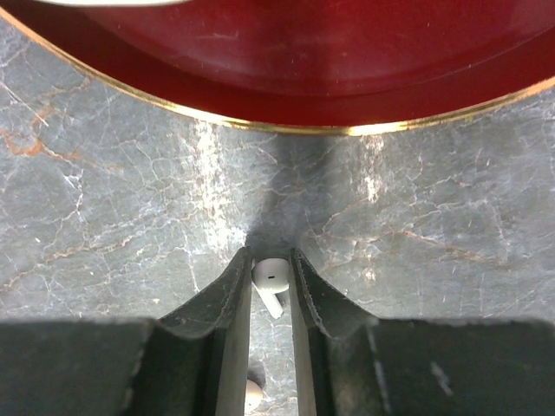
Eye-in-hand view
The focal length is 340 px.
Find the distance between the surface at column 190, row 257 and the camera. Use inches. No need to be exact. 6 in
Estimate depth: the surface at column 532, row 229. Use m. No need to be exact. 0.14 m
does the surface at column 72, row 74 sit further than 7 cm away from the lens Yes
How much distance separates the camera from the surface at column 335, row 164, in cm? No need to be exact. 14 cm
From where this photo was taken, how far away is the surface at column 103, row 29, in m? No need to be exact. 0.12 m
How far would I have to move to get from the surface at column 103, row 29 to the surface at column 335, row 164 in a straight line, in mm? 97 mm
